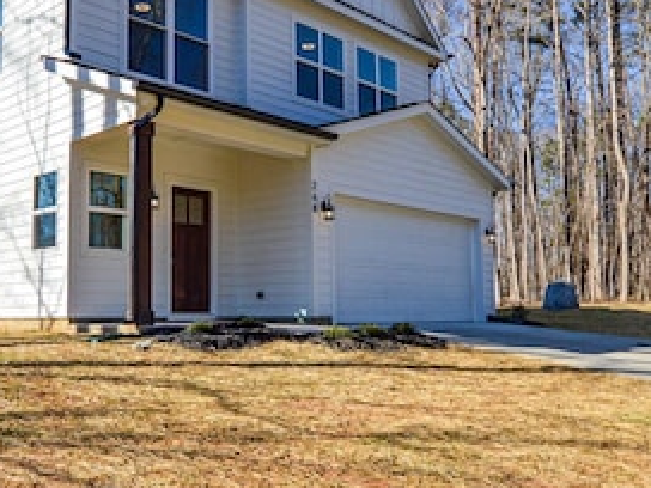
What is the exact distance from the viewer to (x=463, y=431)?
158 inches

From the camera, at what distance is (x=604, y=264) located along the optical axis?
91.6 ft

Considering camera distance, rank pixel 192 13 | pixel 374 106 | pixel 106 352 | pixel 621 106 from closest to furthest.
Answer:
pixel 106 352, pixel 192 13, pixel 374 106, pixel 621 106

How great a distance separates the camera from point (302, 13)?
11900 mm

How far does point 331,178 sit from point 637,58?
19.0 m

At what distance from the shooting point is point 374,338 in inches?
297

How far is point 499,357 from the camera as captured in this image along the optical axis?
752cm

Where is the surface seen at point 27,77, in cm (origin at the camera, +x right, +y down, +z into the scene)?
(-427, -237, 914)

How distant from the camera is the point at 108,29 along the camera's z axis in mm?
9069

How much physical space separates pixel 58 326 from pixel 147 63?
4.01m

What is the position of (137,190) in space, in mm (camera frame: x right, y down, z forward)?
(-2170, -613, 7455)

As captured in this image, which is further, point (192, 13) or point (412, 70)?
point (412, 70)

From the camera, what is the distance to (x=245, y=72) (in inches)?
420

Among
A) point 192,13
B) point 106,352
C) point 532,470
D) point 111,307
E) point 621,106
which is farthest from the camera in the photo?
point 621,106

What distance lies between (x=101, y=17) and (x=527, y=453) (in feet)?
26.1

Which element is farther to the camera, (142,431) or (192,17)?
(192,17)

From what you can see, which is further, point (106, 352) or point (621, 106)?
point (621, 106)

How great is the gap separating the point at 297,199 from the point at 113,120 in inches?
124

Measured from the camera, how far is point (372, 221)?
1117 centimetres

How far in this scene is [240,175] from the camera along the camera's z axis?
10.9m

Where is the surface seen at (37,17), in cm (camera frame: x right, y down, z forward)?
(-410, -320, 909)

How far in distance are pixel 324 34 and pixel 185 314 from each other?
19.0 feet

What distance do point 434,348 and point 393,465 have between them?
15.5 feet
